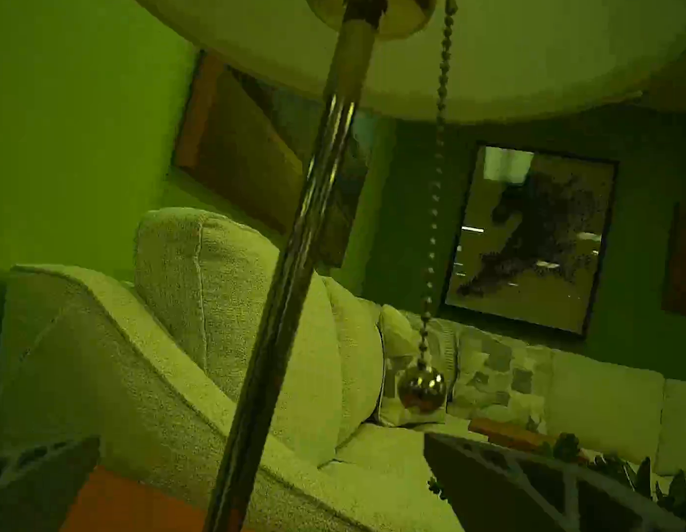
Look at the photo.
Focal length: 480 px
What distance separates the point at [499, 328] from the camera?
roughly 9.1 feet
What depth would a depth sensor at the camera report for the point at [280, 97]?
roughly 4.3 feet
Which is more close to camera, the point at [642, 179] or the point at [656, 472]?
the point at [656, 472]
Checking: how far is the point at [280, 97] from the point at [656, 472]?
roughly 7.7 feet
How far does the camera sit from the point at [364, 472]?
roughly 3.6 feet
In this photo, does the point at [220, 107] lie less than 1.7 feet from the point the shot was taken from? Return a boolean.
false
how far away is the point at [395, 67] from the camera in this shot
roughly 0.8 feet
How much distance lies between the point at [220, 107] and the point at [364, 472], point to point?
roughly 2.9 feet
